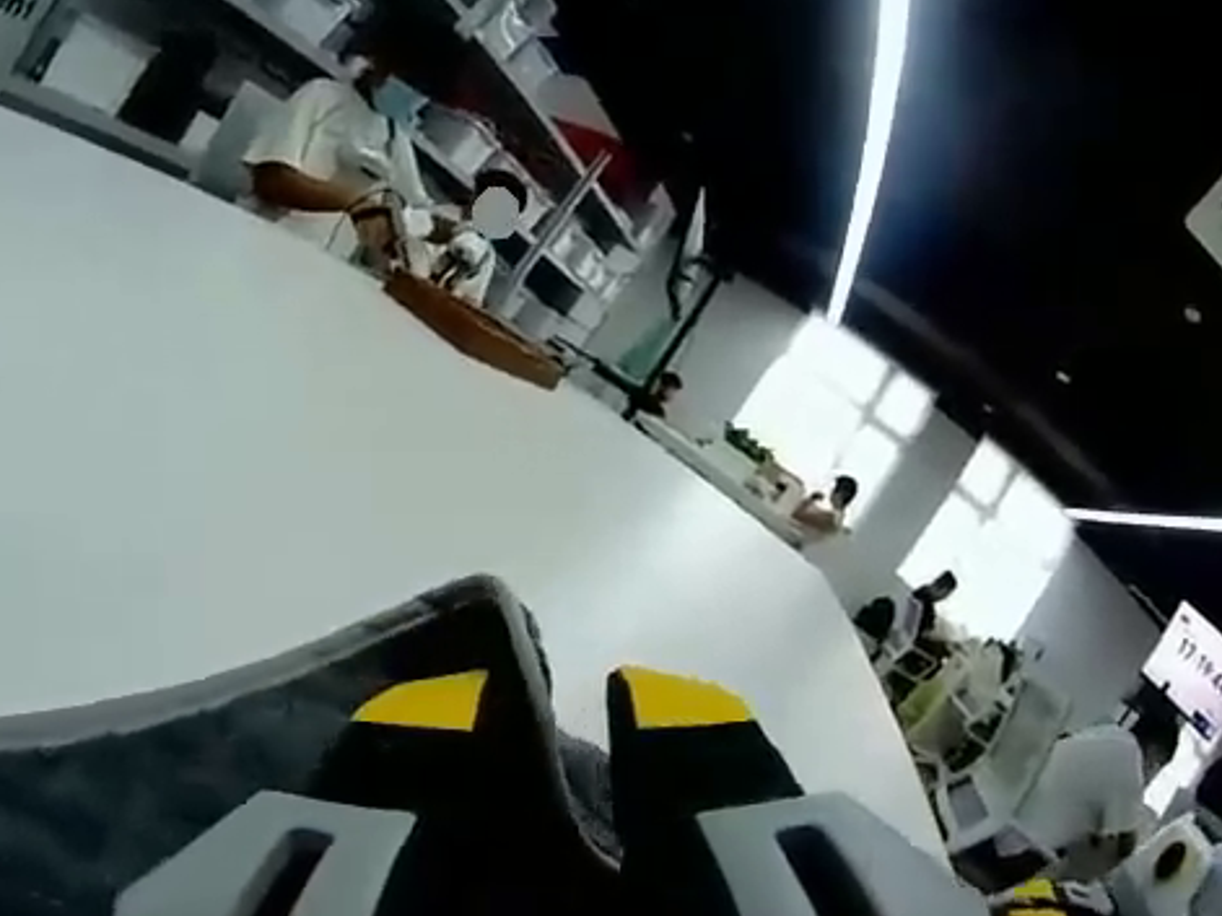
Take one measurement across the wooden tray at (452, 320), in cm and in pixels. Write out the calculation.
Real size ≈ 38.2 cm
Edge pixels: (384, 284), (558, 377)
Size in the image = sqrt((558 - 384)^2 + (377 - 284)^2) = 197 px
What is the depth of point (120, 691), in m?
0.082
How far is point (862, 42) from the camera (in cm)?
179.2
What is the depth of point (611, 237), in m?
4.308
